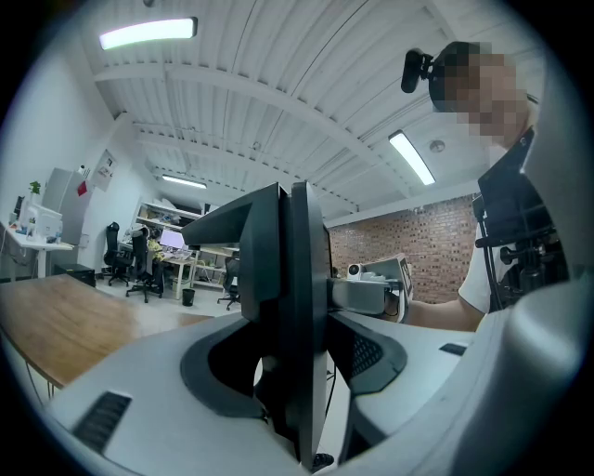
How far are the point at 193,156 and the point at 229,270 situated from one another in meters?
2.49

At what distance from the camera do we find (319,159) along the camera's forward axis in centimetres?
220.1

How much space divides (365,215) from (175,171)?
5127 millimetres

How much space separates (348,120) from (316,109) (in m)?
0.41

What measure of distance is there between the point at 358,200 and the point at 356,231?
0.81 m

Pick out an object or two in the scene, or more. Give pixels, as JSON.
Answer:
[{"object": "telephone", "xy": [294, 307]}]

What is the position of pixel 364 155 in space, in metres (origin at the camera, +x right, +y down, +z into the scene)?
(0.962, -1.120, 1.730)

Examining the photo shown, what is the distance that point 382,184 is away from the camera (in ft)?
8.07

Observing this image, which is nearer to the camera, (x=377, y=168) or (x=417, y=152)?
(x=417, y=152)

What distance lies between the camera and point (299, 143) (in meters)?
1.93

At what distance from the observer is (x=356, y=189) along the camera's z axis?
285.5cm

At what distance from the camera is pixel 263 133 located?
1785 mm

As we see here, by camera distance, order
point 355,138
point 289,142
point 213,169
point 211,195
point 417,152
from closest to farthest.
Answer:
point 417,152 → point 355,138 → point 289,142 → point 213,169 → point 211,195

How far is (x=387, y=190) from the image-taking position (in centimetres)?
259.3

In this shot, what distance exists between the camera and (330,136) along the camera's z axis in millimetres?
1524

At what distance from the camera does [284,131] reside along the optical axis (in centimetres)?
173.2

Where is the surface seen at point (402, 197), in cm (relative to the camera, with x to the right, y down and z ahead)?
(235.7, -82.1, 264.3)

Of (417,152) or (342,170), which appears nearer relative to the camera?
(417,152)
